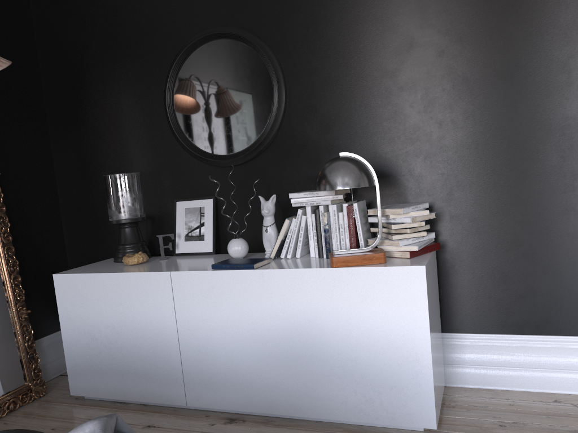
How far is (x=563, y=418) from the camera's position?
2.58 metres

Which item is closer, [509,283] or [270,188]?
[509,283]

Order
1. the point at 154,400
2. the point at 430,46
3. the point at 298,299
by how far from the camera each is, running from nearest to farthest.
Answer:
the point at 298,299 → the point at 430,46 → the point at 154,400

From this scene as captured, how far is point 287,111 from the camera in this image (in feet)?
10.7

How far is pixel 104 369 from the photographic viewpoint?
3.25 meters

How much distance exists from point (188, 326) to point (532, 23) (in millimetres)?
2562

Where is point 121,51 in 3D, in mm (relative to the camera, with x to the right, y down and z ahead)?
(-1224, -1284, 3659)

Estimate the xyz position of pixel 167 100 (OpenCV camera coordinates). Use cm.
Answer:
(-85, -88, 351)

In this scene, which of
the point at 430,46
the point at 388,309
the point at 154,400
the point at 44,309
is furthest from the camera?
the point at 44,309

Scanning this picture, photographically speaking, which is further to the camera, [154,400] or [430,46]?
[154,400]

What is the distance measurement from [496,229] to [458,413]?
106 cm

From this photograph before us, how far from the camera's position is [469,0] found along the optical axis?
2.79 m

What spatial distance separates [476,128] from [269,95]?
1298mm

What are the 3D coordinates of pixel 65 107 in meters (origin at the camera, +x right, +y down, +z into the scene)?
(-1.75, -0.93, 3.91)

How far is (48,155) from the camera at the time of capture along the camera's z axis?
3.99 meters

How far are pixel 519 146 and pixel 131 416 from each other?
2.79m

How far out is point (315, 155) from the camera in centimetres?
323

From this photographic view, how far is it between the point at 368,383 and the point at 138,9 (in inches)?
116

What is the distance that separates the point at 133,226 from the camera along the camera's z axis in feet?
11.8

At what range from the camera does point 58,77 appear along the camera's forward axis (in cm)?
390

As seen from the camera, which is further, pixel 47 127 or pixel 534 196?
pixel 47 127

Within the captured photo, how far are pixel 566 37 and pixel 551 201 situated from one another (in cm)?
87

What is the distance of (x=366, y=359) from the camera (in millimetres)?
2597
